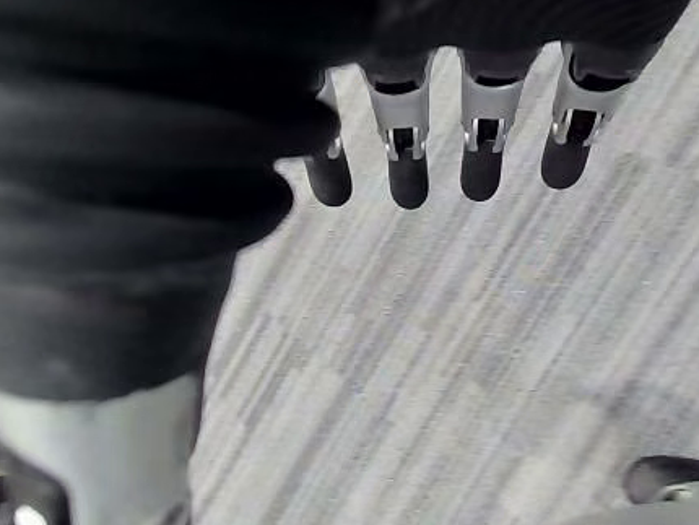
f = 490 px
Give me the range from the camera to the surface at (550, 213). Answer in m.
0.616
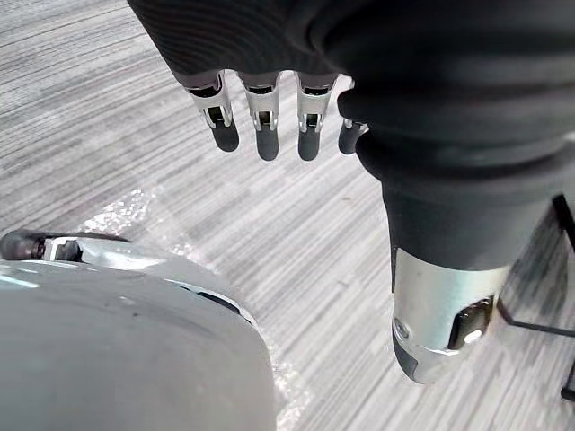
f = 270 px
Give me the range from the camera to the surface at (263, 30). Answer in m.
0.071
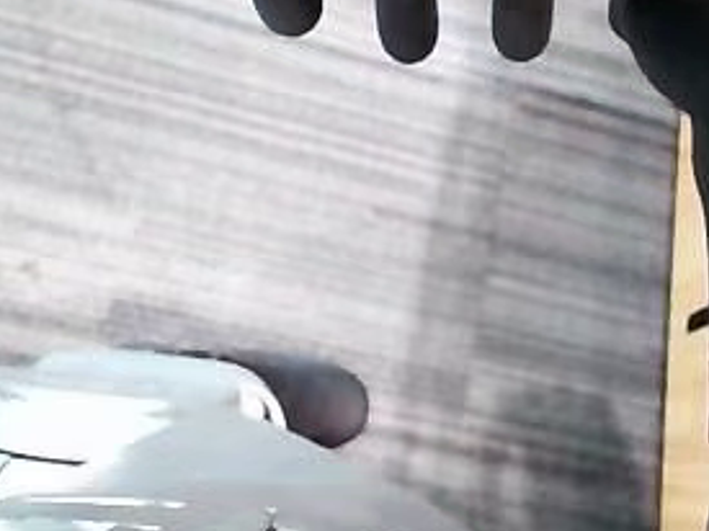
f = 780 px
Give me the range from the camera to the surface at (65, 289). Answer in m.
0.626
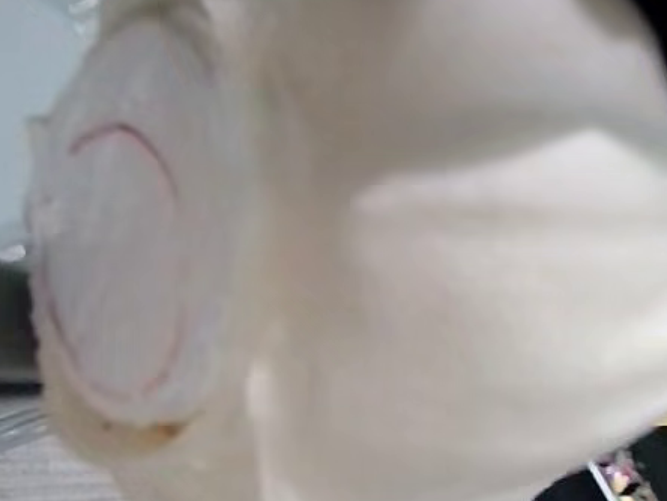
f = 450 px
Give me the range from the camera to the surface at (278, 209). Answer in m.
0.059
